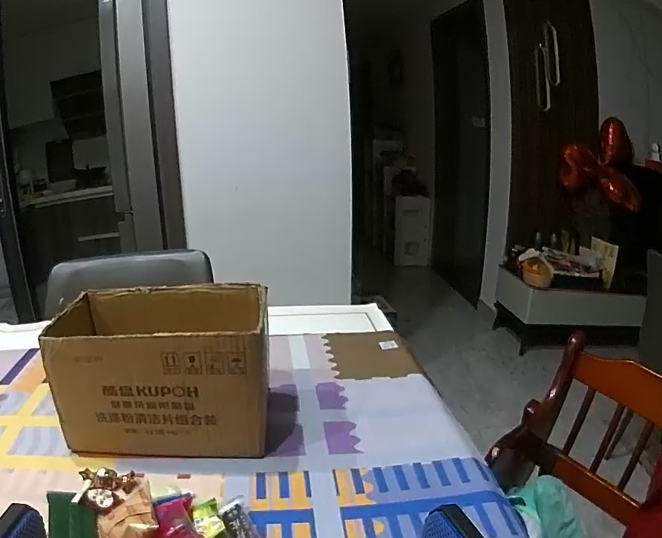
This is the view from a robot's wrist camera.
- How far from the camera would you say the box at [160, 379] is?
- 41 cm
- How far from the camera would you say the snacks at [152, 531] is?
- 30 cm
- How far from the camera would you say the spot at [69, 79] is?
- 308 cm
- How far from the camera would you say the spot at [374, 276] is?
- 354 cm
